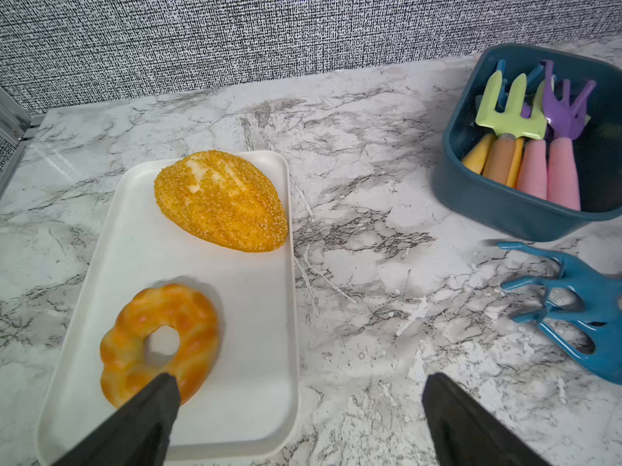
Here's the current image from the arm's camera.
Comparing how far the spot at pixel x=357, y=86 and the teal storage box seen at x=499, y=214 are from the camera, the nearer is the teal storage box seen at x=499, y=214.
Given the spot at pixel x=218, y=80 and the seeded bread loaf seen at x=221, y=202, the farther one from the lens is the spot at pixel x=218, y=80.
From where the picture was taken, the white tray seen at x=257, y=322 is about 24.6 cm away.
